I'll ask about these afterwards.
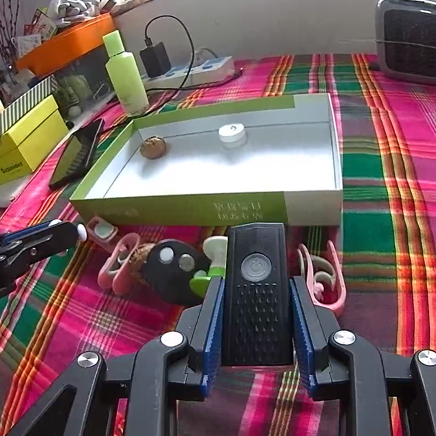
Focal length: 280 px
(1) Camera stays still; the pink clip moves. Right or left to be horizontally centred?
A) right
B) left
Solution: A
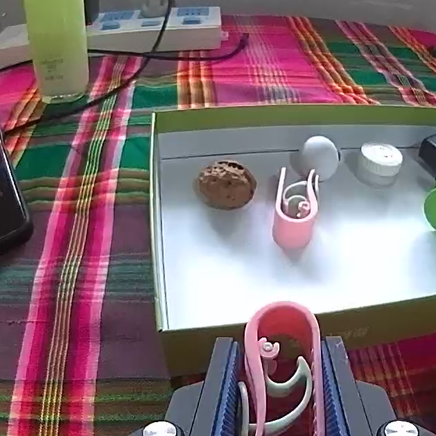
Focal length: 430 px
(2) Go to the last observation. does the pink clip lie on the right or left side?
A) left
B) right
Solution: B
